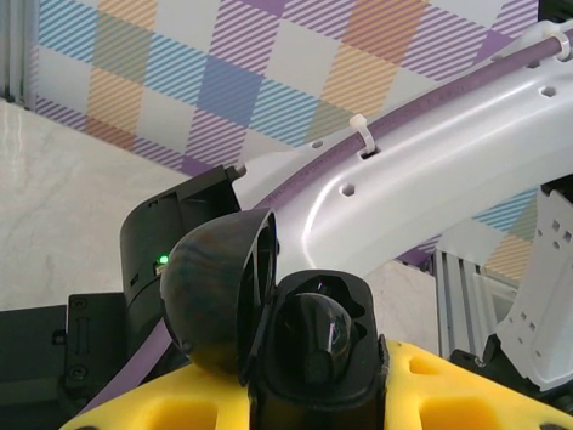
What depth does the camera see the spot at x=461, y=252 at? Give it in cm.
Answer:
Around 77.2 cm.
In this picture, how far from the camera is the spot at x=208, y=107? Give it in cm.
Answer:
Around 74.3 cm.
Depth to the spot at x=159, y=426, please. Give it in cm.
Answer:
Around 7.0 cm.
Distance of the spot at x=435, y=300 from the lens? Give it in cm.
Answer:
Around 66.9 cm.
What's the range from the camera to the spot at x=47, y=22? Give it in cm.
Answer:
Around 73.2 cm.
